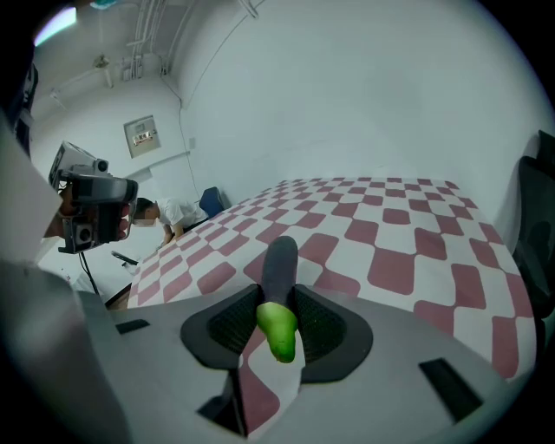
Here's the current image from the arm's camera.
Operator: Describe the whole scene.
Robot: A fisheye view shows a gripper over a table with a checkered cloth in a room with white walls. A person in a white top is bending down in the background, and another camera-equipped device is visible on the left. Chairs stand near the table.
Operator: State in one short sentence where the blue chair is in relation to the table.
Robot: The blue chair is next to the far left side of the table.
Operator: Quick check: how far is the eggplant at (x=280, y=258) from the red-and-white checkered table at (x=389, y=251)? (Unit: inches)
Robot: 8.2 in
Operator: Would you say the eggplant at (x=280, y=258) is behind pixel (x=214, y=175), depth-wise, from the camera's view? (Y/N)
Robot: N
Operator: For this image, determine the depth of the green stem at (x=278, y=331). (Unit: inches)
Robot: 3.0 in
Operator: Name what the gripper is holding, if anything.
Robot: A dark eggplant with a green stem.
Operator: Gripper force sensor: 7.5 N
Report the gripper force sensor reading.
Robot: 7.5 N
